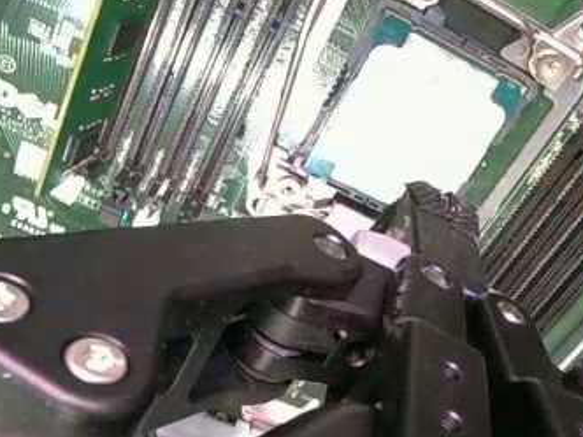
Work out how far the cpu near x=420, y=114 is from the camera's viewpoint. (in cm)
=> Roughly 19.6cm.
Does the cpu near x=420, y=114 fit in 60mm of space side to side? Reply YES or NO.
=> YES.
